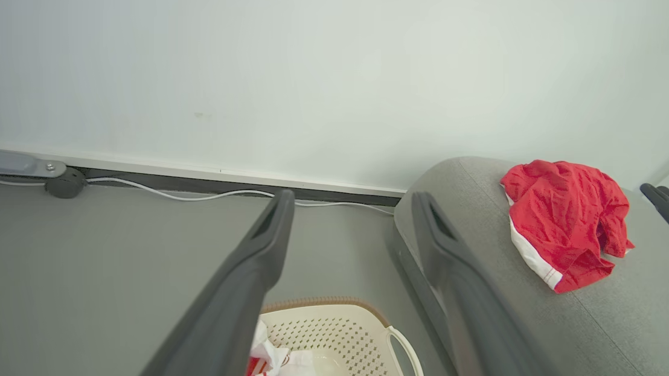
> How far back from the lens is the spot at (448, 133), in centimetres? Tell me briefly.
Relative to the camera, the spot at (448, 133) sits at a depth of 72.2 centimetres.
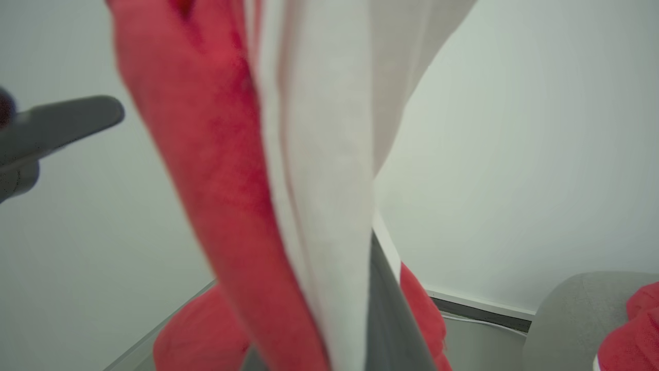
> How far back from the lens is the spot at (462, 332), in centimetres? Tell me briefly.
Relative to the camera, the spot at (462, 332) sits at a depth of 59.3 centimetres.
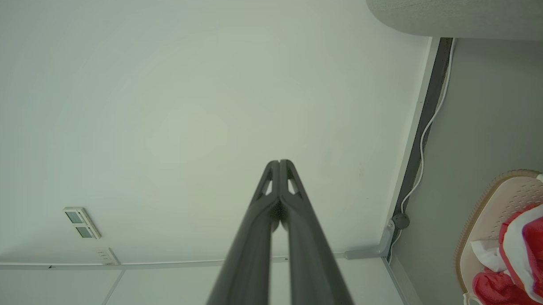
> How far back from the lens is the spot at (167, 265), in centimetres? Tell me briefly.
Relative to the camera, the spot at (167, 265) sits at a depth of 86.9 centimetres.
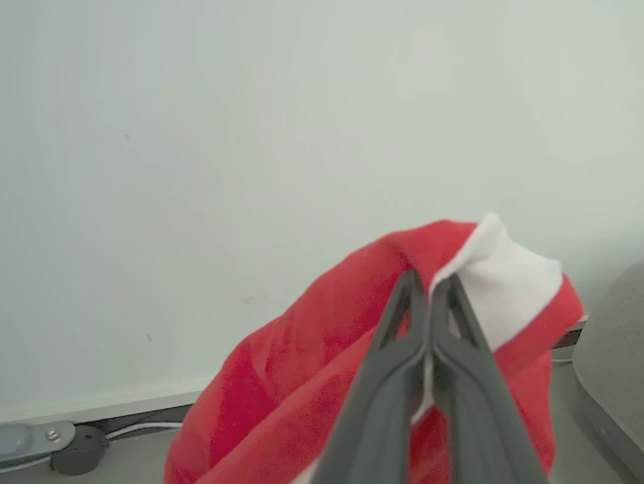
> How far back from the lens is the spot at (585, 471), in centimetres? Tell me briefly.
Relative to the camera, the spot at (585, 471) sits at a depth of 52.4 centimetres.
